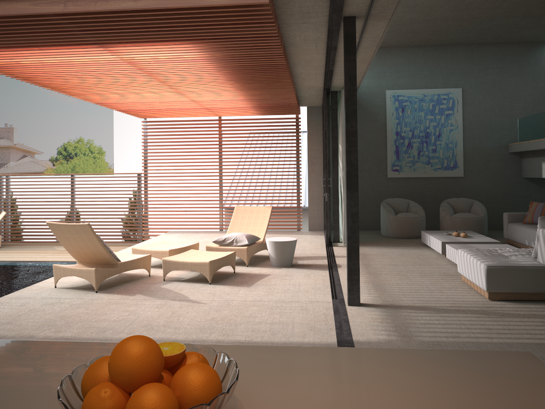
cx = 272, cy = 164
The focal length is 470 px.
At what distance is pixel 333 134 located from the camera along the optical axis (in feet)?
30.1

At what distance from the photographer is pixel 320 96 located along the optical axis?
982 centimetres

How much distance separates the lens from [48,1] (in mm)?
4055

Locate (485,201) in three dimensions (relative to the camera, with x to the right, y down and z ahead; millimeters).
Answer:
(4892, 841, 10822)

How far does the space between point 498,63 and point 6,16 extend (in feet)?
33.3

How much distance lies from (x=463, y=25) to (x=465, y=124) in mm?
2422

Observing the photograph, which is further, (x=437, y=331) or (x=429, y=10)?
(x=429, y=10)

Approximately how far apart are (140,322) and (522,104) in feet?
32.5

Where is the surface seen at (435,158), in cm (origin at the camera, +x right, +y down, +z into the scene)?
(379, -14, 1092)

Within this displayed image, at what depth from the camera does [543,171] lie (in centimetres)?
974

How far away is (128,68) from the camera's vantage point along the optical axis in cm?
619

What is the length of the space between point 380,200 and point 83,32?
8071 millimetres

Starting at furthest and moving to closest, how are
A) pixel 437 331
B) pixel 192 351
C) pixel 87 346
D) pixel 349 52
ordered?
pixel 349 52, pixel 437 331, pixel 87 346, pixel 192 351

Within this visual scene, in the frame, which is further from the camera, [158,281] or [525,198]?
[525,198]

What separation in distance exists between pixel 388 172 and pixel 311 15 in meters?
6.86

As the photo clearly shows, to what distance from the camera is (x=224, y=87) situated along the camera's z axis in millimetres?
7642

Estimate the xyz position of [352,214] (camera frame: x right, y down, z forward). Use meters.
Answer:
(0.81, 0.50, 4.78)

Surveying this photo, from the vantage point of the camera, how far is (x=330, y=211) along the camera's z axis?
9161mm

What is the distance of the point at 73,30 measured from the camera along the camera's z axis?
462cm

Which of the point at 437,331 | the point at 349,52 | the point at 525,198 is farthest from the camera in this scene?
the point at 525,198

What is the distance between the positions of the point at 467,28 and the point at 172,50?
6932 mm

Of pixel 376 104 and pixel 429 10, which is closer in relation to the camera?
pixel 429 10

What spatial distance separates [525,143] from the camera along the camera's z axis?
390 inches
